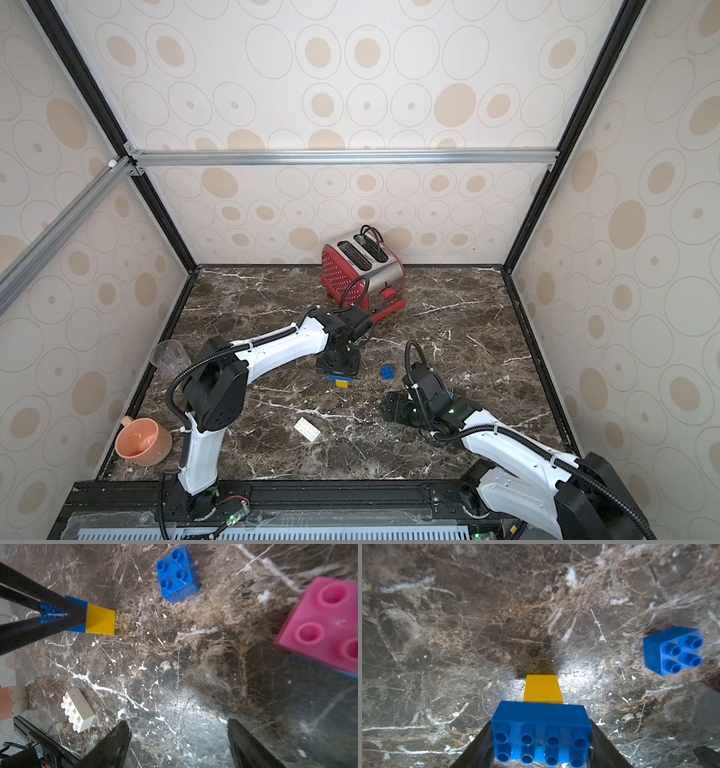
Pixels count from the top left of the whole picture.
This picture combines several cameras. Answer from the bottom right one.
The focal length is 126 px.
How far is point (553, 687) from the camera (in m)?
0.112
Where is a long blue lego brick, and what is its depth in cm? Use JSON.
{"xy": [541, 735], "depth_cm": 8.0}
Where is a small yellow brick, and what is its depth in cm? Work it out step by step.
Pixel: (543, 689)
Endpoints: (525, 687), (560, 689)
Apparent size = √((560 − 525)² + (689 − 687)²) = 35 px
Physical size ≈ 3.1 cm
Distance = focal length × physical size / apparent size = 126 × 3.1 / 35 = 11.2 cm
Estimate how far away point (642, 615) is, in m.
0.115
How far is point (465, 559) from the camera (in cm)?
9.9
